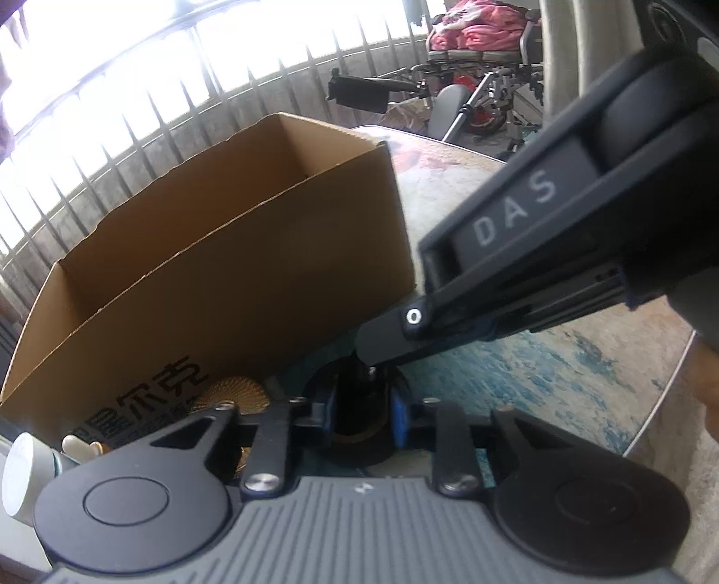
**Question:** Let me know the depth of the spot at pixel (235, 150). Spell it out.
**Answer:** three hundred one millimetres

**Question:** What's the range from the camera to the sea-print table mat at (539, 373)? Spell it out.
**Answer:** one hundred seventy millimetres

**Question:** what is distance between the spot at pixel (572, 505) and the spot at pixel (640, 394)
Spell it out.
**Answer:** one hundred fifty-one millimetres

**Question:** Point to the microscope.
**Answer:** no microscope in view

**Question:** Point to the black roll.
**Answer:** (360, 443)

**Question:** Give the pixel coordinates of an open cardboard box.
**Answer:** (225, 270)

